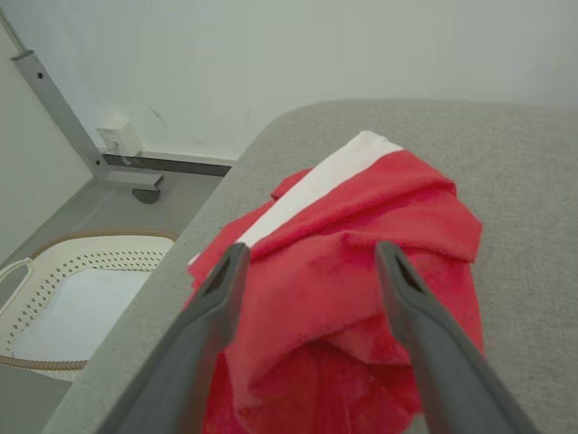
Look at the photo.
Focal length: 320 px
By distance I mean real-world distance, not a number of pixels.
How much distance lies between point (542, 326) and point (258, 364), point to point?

~132 mm.

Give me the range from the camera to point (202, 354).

~69 mm.

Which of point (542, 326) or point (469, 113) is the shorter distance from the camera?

Point (542, 326).

